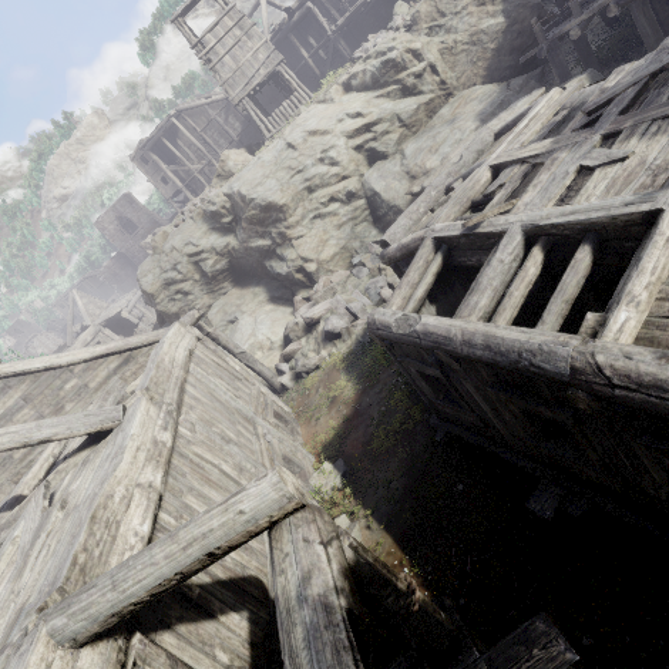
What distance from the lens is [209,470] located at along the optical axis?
8.32m

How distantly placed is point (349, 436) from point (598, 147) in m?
8.58

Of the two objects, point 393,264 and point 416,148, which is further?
point 416,148

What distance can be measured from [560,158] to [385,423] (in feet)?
23.2

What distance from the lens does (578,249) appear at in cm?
612

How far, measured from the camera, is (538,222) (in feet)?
22.1

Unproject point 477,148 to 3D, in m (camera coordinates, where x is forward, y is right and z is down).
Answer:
(11.80, 3.74, -4.92)

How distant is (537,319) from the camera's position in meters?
10.4

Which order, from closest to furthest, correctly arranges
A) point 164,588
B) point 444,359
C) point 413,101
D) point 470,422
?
point 164,588
point 444,359
point 470,422
point 413,101

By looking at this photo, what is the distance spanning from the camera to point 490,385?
667cm

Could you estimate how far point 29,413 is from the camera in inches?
498

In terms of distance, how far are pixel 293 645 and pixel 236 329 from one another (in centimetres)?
1779

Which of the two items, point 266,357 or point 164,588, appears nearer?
point 164,588

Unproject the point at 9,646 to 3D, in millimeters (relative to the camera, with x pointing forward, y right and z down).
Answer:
(4148, -2888, 2738)

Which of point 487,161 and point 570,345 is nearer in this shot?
point 570,345

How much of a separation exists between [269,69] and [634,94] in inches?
866

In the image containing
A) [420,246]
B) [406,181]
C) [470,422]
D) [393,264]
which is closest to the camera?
[470,422]

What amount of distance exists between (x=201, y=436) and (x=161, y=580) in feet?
16.5

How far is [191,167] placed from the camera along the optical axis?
4403 cm

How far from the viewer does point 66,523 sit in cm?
626

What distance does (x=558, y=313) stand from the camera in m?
5.93

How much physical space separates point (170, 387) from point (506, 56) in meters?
20.8

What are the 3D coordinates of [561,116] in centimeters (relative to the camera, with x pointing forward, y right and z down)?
(910, 456, -444)
